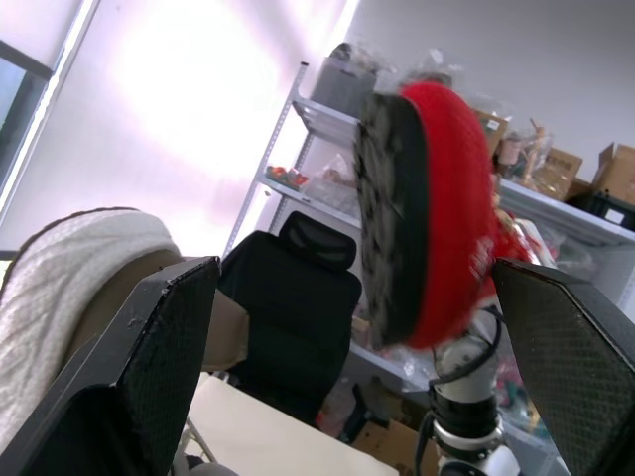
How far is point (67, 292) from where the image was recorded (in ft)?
0.586

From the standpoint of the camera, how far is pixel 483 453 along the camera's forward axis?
1.192 ft

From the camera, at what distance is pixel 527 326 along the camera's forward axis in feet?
0.285

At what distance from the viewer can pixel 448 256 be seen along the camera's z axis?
0.092 metres

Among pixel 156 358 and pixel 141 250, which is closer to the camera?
pixel 156 358

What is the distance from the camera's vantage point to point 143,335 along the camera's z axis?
2.46 inches

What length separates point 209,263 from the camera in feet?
0.304

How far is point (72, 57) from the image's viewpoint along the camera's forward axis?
0.934 meters

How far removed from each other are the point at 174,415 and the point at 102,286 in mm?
133

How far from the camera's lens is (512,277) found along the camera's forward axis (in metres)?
0.092

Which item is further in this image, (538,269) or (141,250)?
(141,250)

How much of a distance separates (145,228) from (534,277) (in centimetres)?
19.0

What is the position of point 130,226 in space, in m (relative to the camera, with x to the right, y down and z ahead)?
(-0.098, -0.007, 0.204)

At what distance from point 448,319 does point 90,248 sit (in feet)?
0.548

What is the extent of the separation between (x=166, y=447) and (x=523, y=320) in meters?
0.078

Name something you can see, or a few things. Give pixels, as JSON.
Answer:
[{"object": "black sole", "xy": [392, 207]}]

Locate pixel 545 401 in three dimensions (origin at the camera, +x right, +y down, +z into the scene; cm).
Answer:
(4.7, 3.3, 8.0)

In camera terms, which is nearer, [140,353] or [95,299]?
[140,353]
